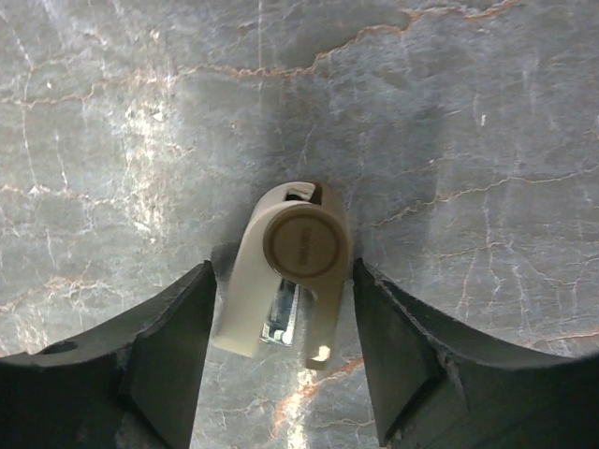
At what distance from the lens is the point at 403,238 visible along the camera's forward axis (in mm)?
147

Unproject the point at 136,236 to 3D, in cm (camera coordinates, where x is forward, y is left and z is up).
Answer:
(14.9, 6.1, -0.4)

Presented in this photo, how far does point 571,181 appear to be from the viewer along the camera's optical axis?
13.7cm

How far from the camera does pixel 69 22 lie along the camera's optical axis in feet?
0.40

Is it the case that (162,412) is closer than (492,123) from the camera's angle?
Yes

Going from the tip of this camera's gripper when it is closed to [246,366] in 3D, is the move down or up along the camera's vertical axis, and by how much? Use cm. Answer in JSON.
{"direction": "down", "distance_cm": 4.3}

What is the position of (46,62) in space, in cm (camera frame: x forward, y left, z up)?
(12.6, 8.1, 5.2)

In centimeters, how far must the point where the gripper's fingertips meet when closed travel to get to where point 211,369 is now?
6.1

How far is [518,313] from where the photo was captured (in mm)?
158

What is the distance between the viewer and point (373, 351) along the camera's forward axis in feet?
0.38

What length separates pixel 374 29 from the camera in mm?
120

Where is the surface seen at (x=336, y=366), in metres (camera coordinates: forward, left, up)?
(0.170, -0.015, -0.060)

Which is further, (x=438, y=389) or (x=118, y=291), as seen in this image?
(x=118, y=291)

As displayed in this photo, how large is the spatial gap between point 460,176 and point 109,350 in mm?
117

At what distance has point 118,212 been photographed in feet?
0.48

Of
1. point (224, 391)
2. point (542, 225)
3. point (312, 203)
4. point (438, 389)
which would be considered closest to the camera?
point (438, 389)

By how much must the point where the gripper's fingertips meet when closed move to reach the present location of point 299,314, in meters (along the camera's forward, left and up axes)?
(0.005, -0.006, -0.017)

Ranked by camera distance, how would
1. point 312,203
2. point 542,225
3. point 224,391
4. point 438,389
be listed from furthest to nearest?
1. point 224,391
2. point 542,225
3. point 312,203
4. point 438,389

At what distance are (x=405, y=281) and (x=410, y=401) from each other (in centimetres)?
7.4

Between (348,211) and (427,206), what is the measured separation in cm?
2.7

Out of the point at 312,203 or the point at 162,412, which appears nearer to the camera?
the point at 162,412

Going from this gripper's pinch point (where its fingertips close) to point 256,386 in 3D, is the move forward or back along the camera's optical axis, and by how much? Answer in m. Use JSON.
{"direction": "forward", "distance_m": 0.027}

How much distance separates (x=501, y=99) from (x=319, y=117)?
2.23 inches

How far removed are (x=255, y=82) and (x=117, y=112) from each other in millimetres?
47

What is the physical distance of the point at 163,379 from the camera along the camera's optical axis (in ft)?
0.29

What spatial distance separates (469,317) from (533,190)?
5.4 cm

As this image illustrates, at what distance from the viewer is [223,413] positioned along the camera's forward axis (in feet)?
0.60
